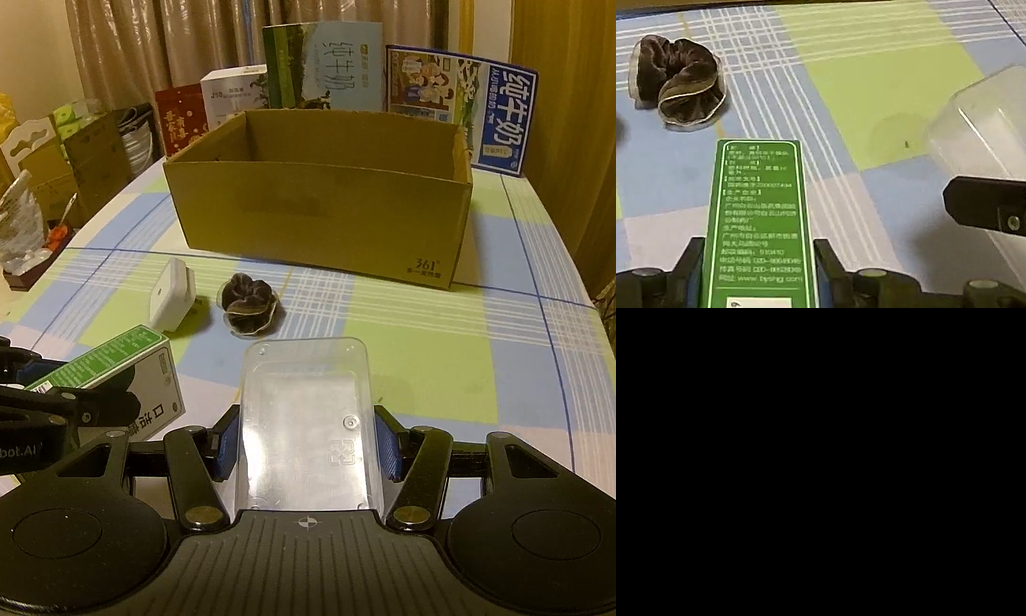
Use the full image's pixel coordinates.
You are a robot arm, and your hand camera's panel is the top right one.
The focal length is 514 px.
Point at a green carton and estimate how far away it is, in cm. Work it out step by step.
Location: (759, 233)
Edges: (701, 264), (813, 264)
Size in pixels = 813 - 701 = 112 px
True size: about 2.8 cm
Depth = focal length * true size / size in pixels = 514 * 2.8 / 112 = 12.8 cm
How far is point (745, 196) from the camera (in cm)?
14.7
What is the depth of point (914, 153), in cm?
33.5
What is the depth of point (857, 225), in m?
0.295
